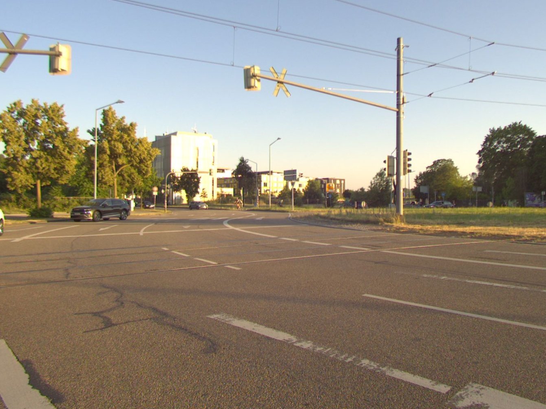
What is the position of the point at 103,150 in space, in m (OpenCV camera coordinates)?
(-15.92, -4.94, 38.71)

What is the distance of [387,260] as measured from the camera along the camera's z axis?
915 centimetres

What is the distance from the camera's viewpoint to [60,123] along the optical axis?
32456 mm

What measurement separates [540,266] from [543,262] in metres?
0.54

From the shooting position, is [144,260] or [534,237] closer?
[144,260]

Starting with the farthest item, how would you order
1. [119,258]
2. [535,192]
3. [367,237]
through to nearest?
[535,192], [367,237], [119,258]

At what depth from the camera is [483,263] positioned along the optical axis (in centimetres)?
848

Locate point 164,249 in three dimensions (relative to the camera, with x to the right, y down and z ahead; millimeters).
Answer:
(-3155, 1267, 12071)

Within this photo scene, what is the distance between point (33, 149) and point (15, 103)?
4.22 meters

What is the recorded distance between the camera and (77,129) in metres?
32.1

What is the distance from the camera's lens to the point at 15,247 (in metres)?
13.4

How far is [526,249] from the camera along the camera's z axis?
10.3 meters

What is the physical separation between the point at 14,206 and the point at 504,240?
50.2 m

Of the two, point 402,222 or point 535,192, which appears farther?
point 535,192

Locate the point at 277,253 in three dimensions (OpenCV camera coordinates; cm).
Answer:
(13, 124, 1076)

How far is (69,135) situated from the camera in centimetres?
3131

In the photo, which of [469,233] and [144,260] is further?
[469,233]

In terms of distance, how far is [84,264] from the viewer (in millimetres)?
9506

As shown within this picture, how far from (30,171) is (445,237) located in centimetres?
2933

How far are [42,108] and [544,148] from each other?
80326 millimetres

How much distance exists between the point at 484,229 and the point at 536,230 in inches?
72.4

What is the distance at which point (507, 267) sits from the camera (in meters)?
8.06

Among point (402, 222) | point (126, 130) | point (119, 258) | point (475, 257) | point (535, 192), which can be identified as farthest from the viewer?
point (535, 192)
